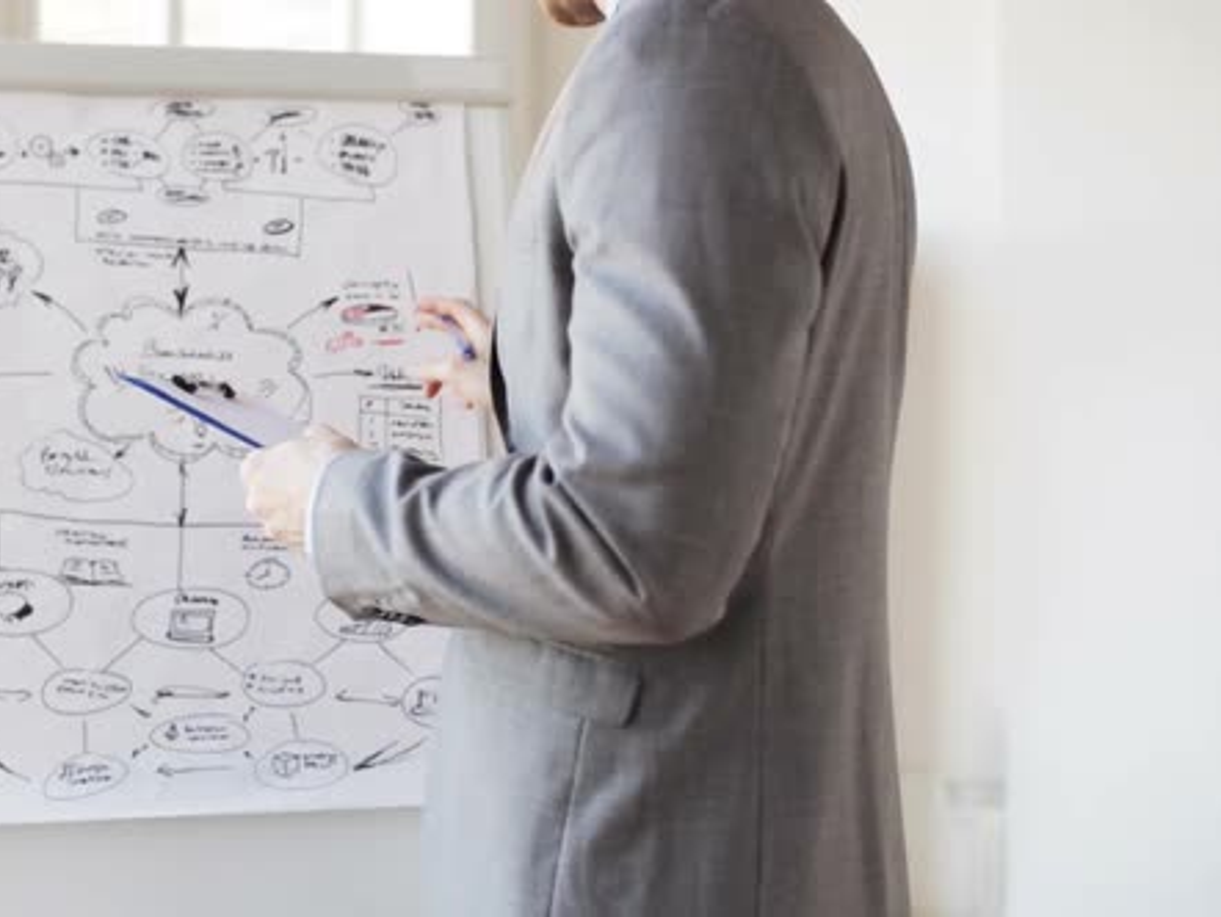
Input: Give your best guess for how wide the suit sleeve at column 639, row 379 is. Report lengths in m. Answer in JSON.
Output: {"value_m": 0.20}
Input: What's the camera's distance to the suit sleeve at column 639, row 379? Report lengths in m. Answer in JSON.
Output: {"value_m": 1.30}
